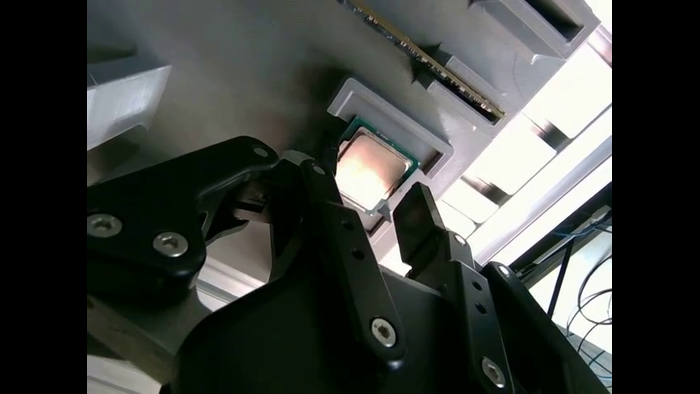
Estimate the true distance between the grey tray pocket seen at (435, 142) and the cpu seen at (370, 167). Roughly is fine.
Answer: roughly 31 millimeters
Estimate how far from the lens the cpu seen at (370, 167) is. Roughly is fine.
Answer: roughly 149 millimeters
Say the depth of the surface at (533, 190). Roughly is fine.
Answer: roughly 176 millimeters
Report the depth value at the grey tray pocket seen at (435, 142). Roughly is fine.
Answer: roughly 144 millimeters
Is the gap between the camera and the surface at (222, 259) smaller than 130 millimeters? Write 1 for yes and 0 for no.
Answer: 0
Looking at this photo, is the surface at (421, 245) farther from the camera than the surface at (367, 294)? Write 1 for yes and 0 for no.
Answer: 1
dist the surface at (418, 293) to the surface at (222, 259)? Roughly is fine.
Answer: roughly 144 millimeters
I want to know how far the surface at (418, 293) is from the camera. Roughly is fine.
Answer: roughly 88 millimeters
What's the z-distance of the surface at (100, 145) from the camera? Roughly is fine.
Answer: roughly 161 millimeters
